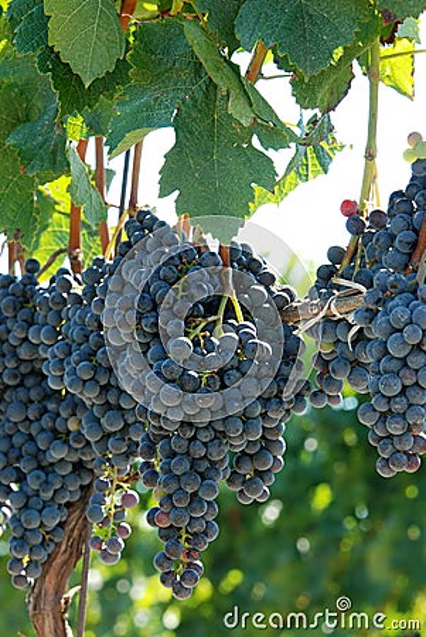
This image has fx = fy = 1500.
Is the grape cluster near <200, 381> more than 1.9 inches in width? Yes.
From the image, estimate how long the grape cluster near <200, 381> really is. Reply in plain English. The true length of the grape cluster near <200, 381>, not its pixel size, is 8 inches.
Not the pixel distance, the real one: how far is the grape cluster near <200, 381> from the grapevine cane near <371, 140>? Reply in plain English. Measured in 3D, the distance from the grape cluster near <200, 381> to the grapevine cane near <371, 140> is 7 inches.
